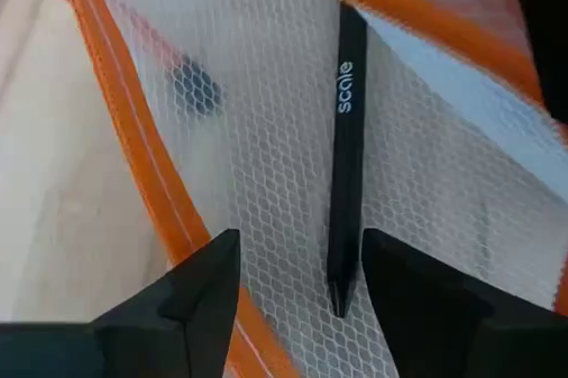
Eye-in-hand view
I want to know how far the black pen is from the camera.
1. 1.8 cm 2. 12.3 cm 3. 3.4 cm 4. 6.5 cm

2. 12.3 cm

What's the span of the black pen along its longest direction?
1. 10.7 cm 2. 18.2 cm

1. 10.7 cm

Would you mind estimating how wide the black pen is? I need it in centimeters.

1.0 cm

